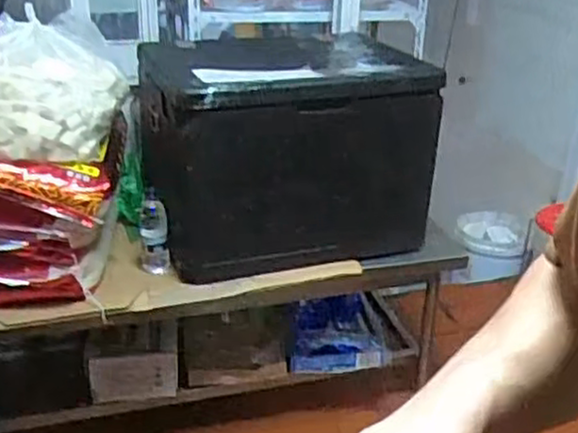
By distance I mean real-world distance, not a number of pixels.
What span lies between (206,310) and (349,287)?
359 millimetres

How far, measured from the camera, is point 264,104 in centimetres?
163.3

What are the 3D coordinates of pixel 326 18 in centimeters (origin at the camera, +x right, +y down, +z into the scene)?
(11.8, -61.9, 228.5)

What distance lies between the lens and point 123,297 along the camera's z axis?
5.502 feet

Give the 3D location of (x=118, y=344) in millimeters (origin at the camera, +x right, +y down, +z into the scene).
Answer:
(-413, 311, 1777)

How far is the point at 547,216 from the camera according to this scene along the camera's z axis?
215.8 centimetres

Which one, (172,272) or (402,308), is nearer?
(172,272)

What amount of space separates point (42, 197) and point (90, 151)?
0.154m

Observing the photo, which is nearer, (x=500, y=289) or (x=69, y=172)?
(x=69, y=172)

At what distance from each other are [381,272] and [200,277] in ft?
1.446

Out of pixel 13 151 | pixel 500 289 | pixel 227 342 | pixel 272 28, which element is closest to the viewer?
pixel 13 151

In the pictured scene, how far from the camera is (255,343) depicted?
1.959 m

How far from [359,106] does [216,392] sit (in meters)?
0.836

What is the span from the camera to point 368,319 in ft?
6.717

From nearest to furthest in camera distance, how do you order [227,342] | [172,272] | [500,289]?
1. [172,272]
2. [227,342]
3. [500,289]

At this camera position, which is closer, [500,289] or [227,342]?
[227,342]

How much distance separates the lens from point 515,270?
2.734 meters

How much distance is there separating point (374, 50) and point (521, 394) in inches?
63.95

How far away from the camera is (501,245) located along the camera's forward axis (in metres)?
2.801

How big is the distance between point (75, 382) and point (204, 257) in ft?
1.482

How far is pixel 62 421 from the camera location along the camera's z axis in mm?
1866

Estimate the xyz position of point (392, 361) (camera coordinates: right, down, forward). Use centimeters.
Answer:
(28.7, 40.3, 202.7)

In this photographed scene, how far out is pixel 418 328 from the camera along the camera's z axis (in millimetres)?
2142
